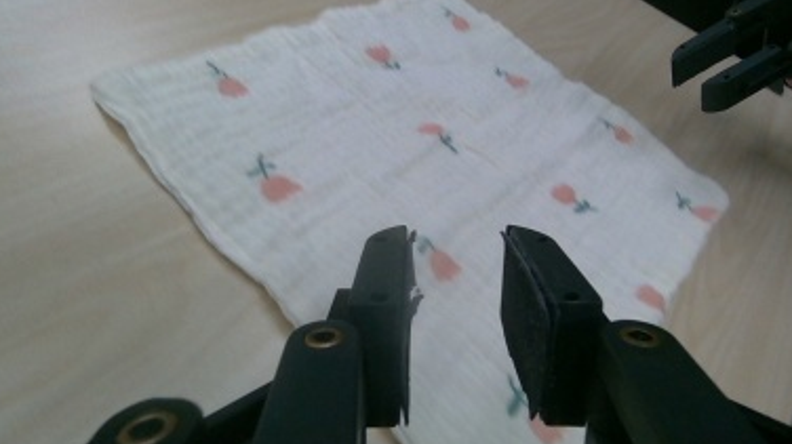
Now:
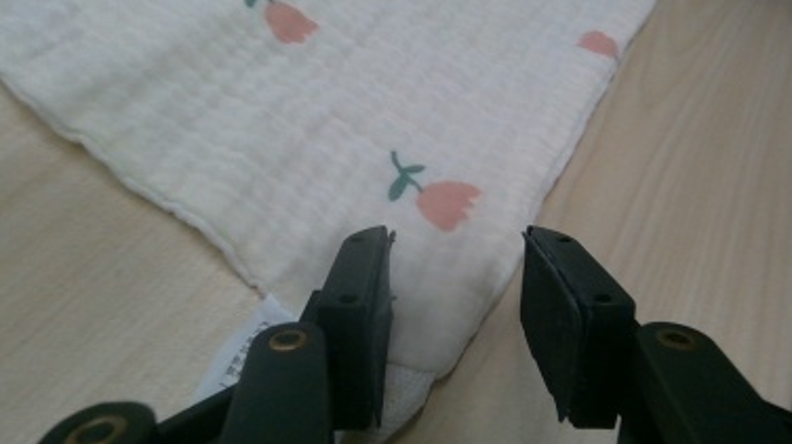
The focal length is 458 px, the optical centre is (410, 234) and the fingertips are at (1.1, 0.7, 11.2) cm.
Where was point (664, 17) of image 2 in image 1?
[703, 266]
